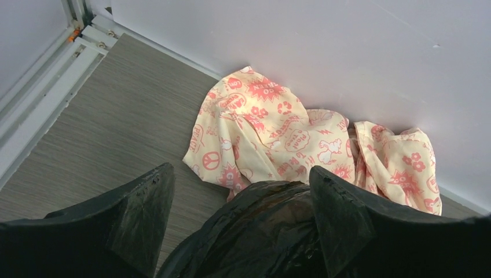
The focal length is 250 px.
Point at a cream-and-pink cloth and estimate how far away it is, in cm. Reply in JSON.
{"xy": [363, 150], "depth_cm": 41.4}
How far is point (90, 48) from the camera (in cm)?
40.8
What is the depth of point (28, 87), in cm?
36.4
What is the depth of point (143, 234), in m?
0.104
